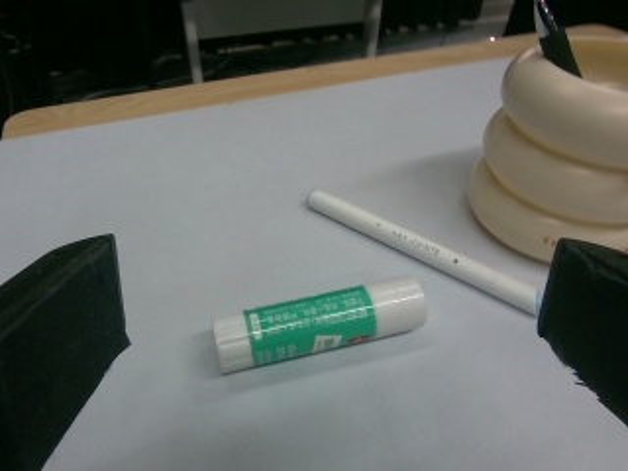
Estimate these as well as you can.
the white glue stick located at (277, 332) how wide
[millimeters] The real width of the white glue stick located at (277, 332) is roughly 24 millimeters.
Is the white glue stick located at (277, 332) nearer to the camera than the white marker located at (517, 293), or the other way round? The white marker located at (517, 293) and the white glue stick located at (277, 332) differ in depth, and the closer of them is the white glue stick.
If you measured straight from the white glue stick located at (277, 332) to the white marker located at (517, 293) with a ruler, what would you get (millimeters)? Measured point to point, the white glue stick located at (277, 332) and the white marker located at (517, 293) are 125 millimeters apart.
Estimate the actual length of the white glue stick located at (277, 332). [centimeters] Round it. Judging from the image, the white glue stick located at (277, 332) is about 10 centimeters long.
